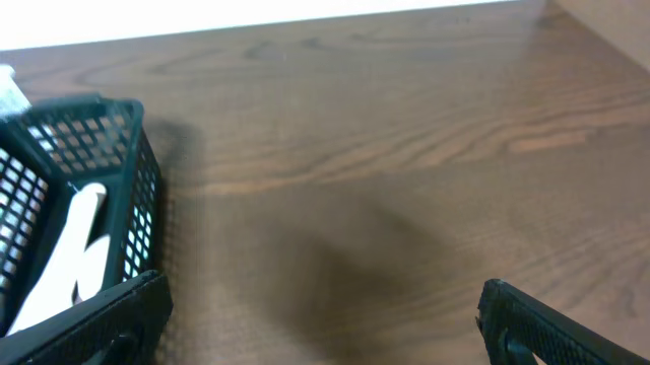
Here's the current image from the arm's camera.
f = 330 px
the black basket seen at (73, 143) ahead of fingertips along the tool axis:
222 mm
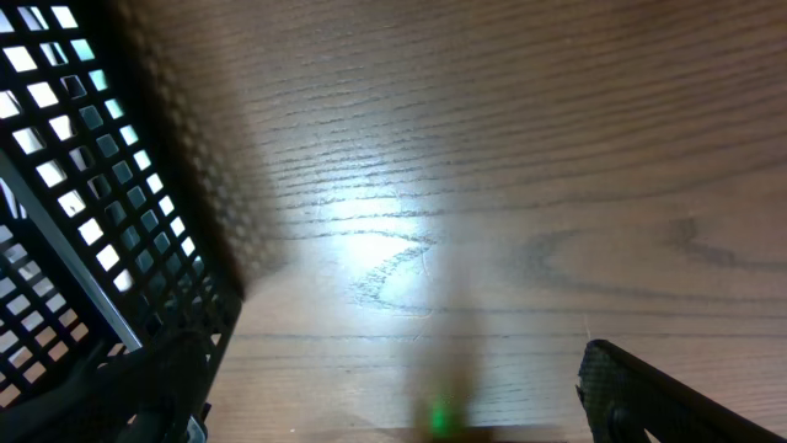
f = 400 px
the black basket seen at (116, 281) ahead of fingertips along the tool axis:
61 mm
